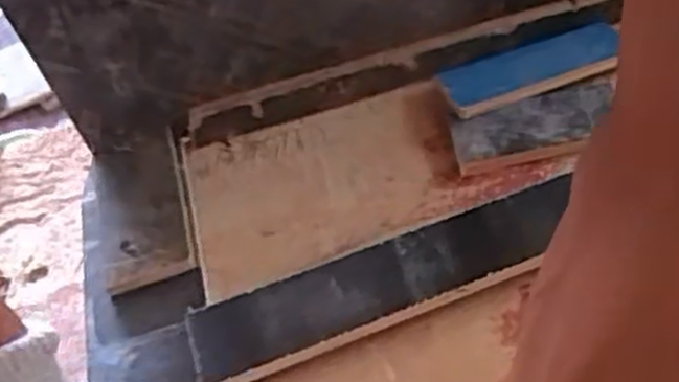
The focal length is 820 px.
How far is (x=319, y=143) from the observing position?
0.729 m

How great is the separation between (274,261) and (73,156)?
0.241m

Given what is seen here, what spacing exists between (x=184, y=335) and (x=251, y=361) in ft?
0.204

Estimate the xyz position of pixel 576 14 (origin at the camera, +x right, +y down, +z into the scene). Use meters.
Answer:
(0.224, -0.168, 0.743)

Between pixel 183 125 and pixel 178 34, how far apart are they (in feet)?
0.328

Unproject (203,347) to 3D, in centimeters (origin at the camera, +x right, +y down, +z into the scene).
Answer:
(-8.6, 10.2, 57.8)

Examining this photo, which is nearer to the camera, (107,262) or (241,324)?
(241,324)

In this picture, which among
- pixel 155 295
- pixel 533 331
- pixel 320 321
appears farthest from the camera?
pixel 155 295

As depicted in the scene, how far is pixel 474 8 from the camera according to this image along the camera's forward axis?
73.8 cm

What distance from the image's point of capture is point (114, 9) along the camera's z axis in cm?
65.1

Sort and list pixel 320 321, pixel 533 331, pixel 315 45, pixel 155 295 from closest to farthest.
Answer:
1. pixel 533 331
2. pixel 320 321
3. pixel 155 295
4. pixel 315 45

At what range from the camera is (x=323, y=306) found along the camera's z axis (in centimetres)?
58.1

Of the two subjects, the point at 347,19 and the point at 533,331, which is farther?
the point at 347,19

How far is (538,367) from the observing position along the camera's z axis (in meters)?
0.325

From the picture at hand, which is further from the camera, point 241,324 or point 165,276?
point 165,276

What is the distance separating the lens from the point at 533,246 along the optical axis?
577 millimetres

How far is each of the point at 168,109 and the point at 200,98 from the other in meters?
0.028

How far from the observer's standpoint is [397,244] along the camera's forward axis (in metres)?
0.603

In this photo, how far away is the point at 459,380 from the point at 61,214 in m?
0.366

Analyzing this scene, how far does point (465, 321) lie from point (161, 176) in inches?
10.81

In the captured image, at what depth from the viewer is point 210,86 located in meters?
0.729

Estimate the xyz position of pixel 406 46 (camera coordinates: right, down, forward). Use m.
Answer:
(0.060, -0.129, 0.729)

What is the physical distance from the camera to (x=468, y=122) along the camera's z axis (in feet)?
2.251
